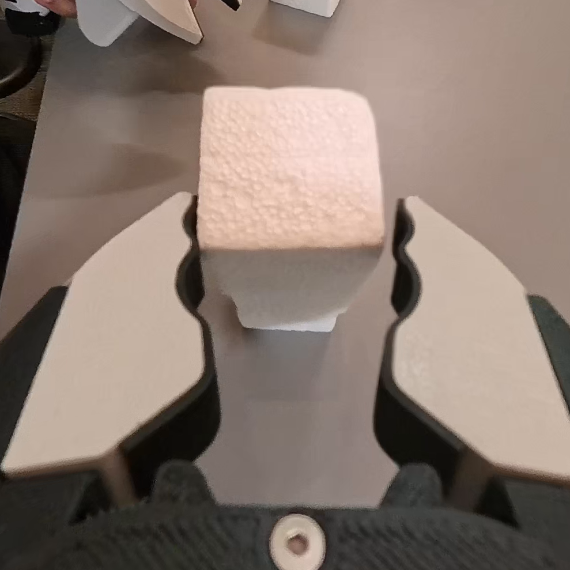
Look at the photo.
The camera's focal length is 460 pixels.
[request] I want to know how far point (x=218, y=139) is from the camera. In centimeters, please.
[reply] ~12.2cm
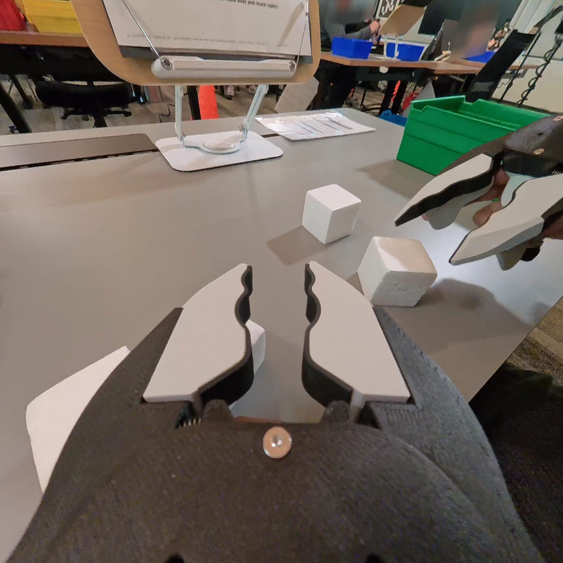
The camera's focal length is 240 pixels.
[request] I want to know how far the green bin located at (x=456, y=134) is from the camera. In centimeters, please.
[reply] ~41.5cm
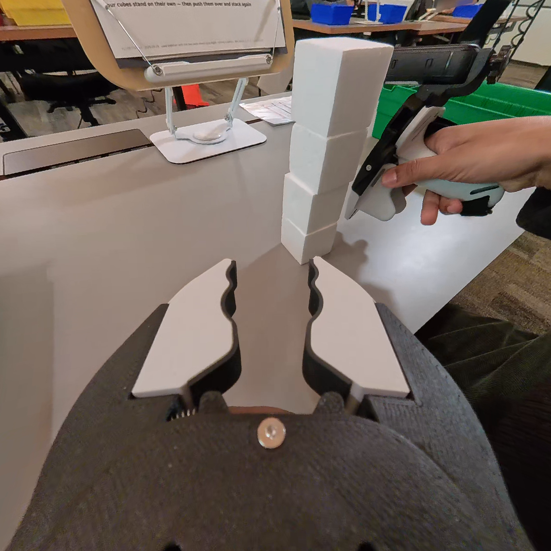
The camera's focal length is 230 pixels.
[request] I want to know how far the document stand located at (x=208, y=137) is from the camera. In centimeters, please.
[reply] ~50.0cm
